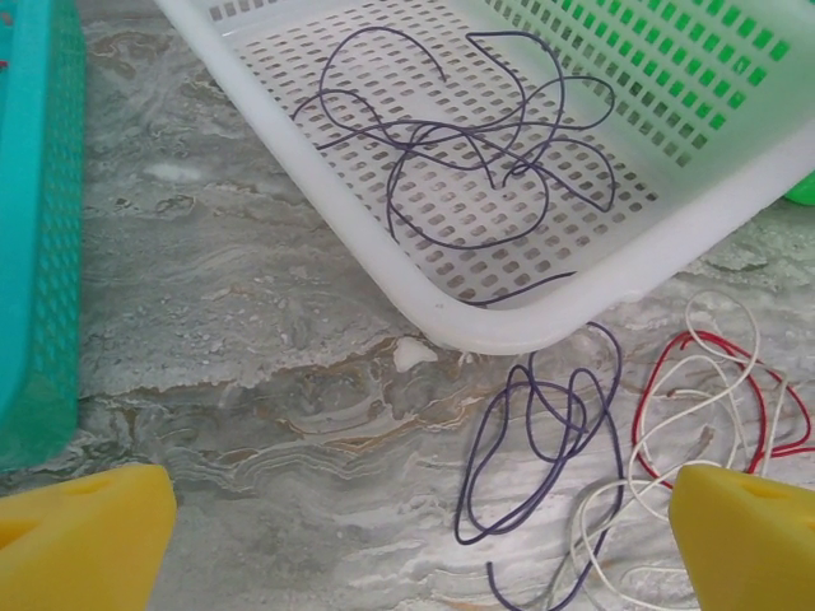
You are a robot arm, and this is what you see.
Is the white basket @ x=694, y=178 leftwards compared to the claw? Nope
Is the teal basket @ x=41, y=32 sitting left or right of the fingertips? left
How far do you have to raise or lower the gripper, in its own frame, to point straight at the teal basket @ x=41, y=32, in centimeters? 8.4 up
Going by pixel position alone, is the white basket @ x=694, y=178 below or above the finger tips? Above
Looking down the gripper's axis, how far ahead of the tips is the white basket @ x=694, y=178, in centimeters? 23.7
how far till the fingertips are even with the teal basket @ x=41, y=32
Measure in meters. 0.141
